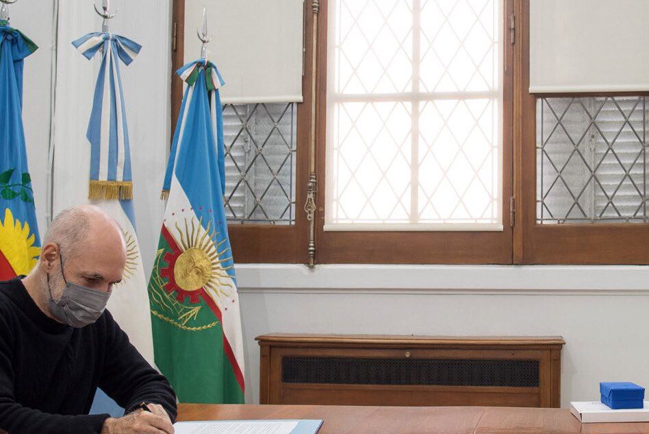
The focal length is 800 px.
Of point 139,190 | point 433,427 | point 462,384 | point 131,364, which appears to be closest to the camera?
point 433,427

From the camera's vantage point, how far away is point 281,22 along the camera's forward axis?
4.34m

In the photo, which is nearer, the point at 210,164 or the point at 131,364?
the point at 131,364

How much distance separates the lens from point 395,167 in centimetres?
416

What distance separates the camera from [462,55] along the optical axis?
411 centimetres

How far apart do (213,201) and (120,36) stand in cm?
80

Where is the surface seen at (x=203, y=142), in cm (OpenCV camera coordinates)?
(-55, -34, 393)

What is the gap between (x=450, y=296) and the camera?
12.9 ft

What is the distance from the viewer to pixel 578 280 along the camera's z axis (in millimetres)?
3747

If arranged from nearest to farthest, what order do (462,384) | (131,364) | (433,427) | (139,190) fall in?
(433,427), (131,364), (462,384), (139,190)

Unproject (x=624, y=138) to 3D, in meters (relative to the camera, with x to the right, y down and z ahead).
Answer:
(1.48, -0.39, 3.85)

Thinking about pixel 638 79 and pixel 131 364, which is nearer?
pixel 131 364

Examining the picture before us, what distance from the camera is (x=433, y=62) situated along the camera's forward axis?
13.6ft

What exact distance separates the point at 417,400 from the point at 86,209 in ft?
6.86

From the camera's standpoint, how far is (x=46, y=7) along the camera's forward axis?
13.2 feet

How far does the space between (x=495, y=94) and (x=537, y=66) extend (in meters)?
0.25

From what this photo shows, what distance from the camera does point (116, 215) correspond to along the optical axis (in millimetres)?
3608

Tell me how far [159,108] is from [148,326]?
134 centimetres

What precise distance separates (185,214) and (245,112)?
0.80 meters

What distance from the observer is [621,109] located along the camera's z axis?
12.7 ft

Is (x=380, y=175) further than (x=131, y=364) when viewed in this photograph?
Yes

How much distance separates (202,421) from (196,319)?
1.76m

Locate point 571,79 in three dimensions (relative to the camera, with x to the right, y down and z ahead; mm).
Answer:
(1218, -676, 3900)
